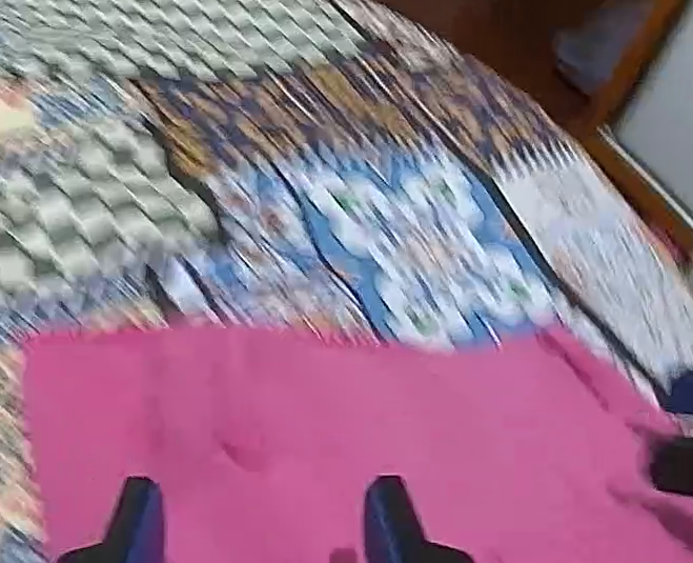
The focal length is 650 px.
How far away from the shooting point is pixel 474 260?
1.165ft

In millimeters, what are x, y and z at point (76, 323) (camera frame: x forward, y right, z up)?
(238, -106, -16)

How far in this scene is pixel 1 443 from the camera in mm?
194

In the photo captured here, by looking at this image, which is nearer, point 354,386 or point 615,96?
point 354,386

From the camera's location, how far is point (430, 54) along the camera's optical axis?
489 mm

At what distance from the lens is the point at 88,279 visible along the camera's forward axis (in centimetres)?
25.3

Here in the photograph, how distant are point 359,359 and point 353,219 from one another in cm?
12.6

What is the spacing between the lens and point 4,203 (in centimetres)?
26.9

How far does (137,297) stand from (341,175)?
0.14 metres

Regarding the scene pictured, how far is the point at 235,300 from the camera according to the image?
26.5 centimetres

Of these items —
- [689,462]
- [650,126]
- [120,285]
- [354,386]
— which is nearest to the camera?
[689,462]

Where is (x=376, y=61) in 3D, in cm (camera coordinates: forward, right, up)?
(46.3, 2.5, 16.3)

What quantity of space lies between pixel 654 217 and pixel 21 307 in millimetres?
1433

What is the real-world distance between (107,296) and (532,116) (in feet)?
1.07

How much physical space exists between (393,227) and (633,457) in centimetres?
17.7

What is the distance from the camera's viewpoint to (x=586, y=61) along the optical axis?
164.1cm

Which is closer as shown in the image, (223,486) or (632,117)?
(223,486)

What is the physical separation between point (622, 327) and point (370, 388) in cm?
20.3

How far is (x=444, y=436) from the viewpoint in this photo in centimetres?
20.3

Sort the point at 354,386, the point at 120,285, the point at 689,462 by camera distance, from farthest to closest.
the point at 120,285 → the point at 354,386 → the point at 689,462

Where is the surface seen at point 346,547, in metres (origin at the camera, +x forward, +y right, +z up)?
(0.162, 0.001, -0.071)

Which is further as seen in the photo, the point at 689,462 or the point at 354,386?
the point at 354,386

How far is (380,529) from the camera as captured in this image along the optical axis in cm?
10.5
